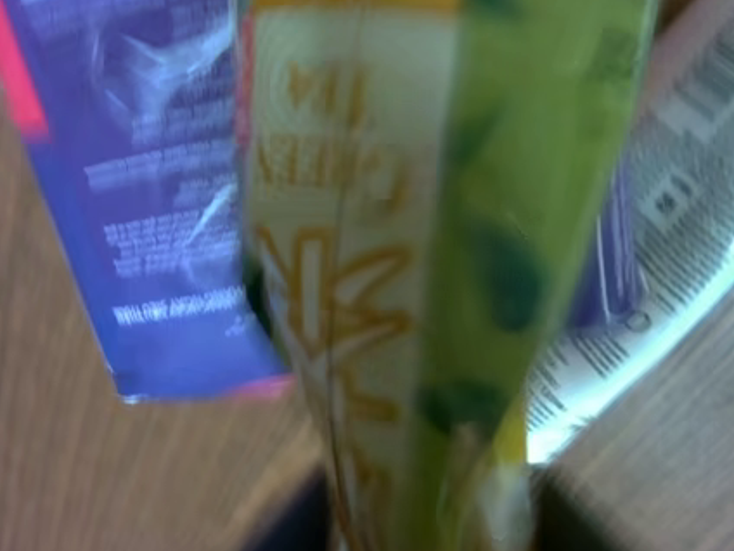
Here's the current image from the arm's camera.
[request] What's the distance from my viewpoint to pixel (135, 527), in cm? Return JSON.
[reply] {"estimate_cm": 25.7}
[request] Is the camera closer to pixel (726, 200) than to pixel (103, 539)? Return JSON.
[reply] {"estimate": true}
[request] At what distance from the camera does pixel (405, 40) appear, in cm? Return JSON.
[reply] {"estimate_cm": 8.1}
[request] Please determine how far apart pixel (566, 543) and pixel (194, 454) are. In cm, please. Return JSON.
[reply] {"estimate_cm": 19.5}
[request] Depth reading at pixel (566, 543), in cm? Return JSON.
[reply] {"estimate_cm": 6.7}
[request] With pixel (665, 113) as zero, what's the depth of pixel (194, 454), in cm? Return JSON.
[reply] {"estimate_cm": 11.0}
